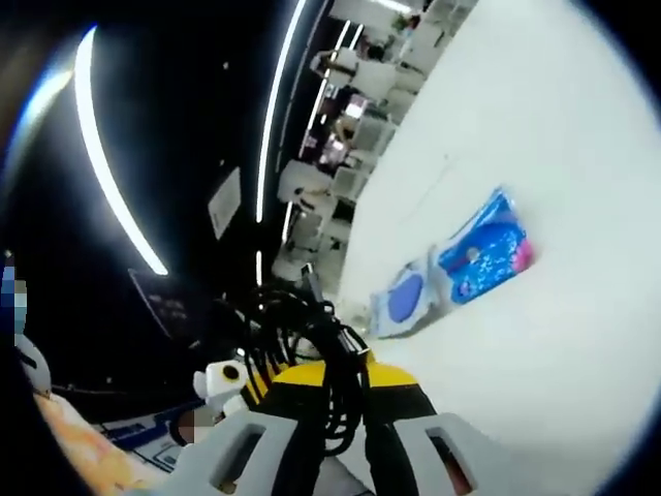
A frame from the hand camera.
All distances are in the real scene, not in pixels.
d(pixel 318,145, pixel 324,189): 83 centimetres
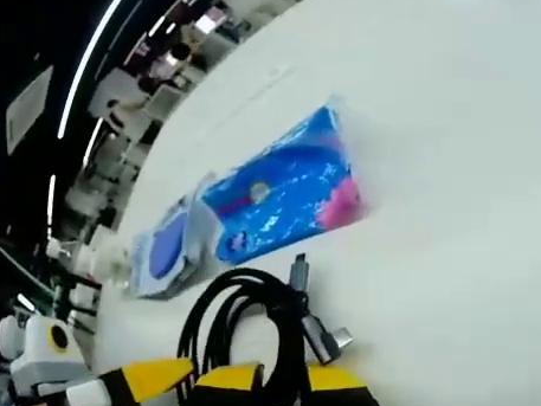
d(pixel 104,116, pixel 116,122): 154 centimetres
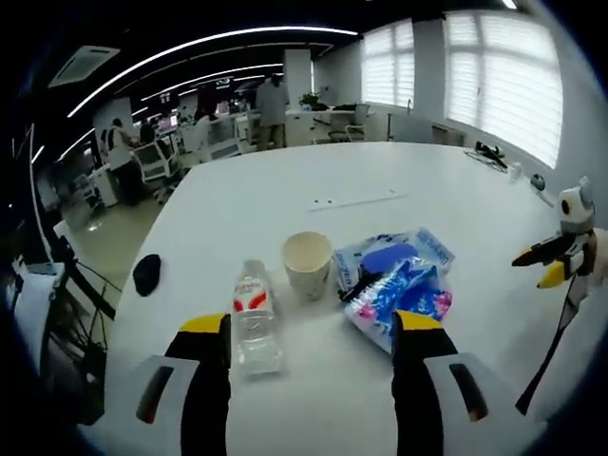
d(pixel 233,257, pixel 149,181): 271 centimetres
